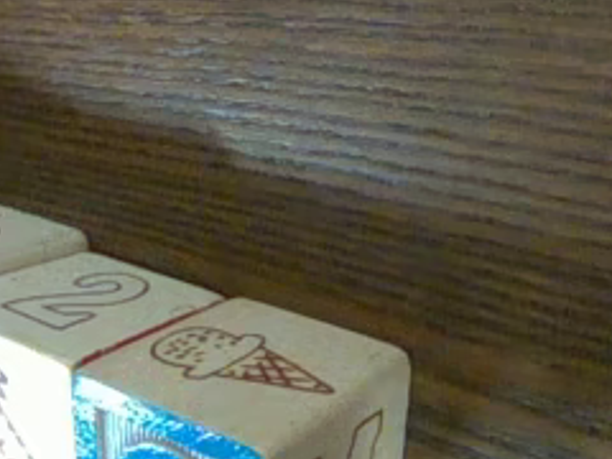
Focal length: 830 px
(1) camera to point (47, 427) distance pls
Solution: 10.6 cm.
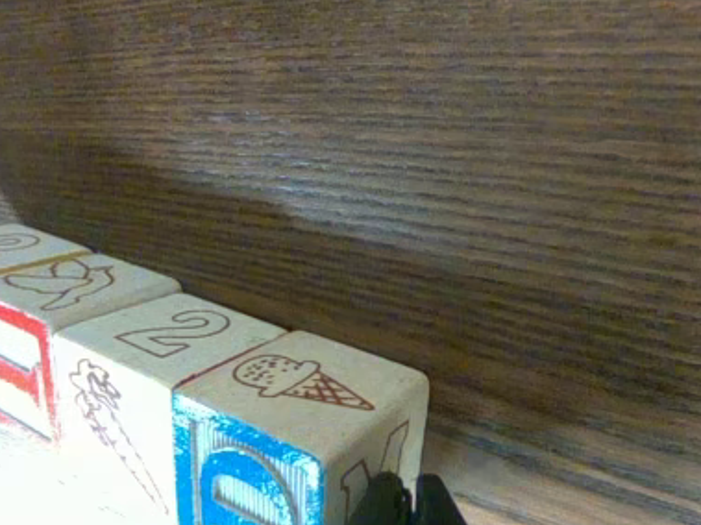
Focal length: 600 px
(2) camera to point (489, 472) distance pls
Solution: 10.0 cm.
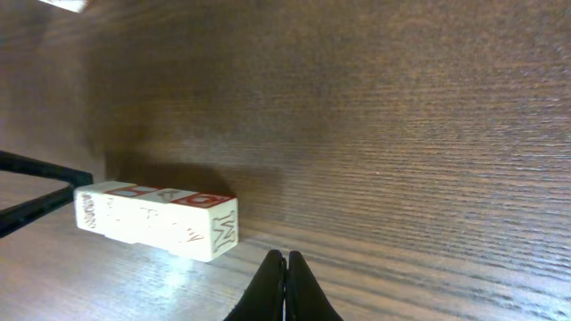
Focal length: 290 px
(3) camera to point (488, 285) distance pls
Solution: 12.7 cm.
